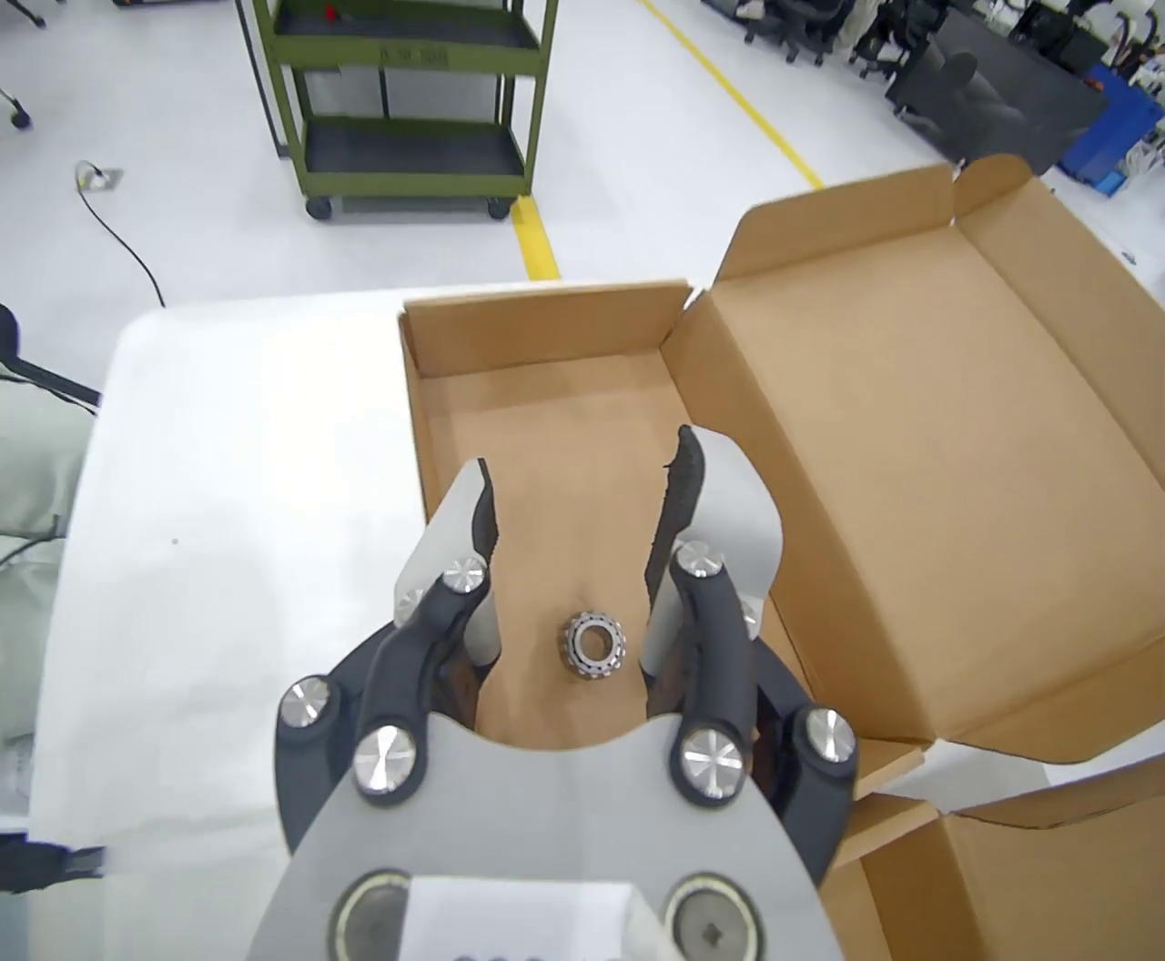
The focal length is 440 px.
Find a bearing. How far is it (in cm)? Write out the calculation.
Pixel: (594, 646)
Endpoints: (592, 612), (592, 679)
Size in the image = 679 - 612 = 67 px
Real size ~ 3.5 cm
Distance from the camera = focal length * real size / size in the image = 440 * 3.5 / 67 = 23.0 cm
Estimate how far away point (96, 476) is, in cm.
26.3
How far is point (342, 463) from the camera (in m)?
0.290
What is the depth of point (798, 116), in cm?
211.2
